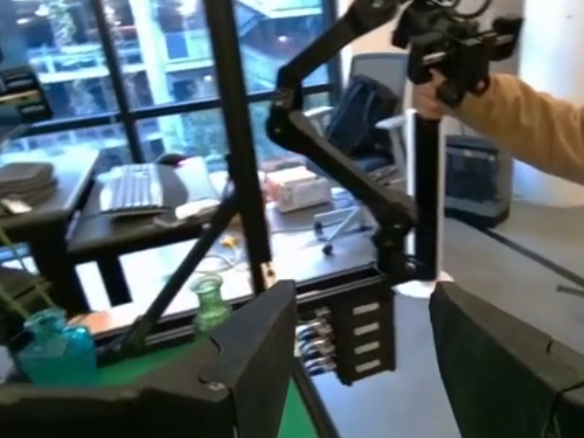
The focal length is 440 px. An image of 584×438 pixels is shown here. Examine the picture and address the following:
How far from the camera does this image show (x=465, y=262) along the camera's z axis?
8.204 feet

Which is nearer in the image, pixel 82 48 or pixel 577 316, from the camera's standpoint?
pixel 577 316

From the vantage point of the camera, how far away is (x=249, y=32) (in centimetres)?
351.7

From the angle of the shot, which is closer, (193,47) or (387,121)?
(387,121)

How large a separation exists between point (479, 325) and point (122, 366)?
71.8cm

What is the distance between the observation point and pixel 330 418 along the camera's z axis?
0.550m

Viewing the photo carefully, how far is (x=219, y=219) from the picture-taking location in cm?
67.4

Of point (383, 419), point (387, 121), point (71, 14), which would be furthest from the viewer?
point (71, 14)

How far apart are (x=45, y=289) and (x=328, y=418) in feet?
1.477

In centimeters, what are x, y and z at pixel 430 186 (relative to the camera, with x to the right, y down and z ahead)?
(65.9, -15.2, 206.5)

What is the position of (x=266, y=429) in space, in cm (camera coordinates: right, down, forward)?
(-0.4, 3.6, 7.5)

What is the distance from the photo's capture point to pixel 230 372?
0.063 meters

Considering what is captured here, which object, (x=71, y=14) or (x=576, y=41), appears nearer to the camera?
(x=576, y=41)

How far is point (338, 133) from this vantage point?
276.5 cm

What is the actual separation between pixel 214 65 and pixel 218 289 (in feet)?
1.011

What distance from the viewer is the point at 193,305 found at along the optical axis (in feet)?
2.639

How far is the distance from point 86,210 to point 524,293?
1990mm

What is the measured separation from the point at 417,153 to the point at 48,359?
68.10 inches

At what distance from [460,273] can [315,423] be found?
6.783 ft

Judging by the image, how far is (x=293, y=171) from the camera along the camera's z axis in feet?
11.665

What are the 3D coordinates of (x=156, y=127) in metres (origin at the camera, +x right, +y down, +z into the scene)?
(-1.010, -0.683, 3.421)

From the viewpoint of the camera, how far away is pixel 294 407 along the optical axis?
1.888 ft

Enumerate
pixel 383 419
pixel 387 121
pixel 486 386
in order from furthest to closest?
pixel 387 121
pixel 383 419
pixel 486 386
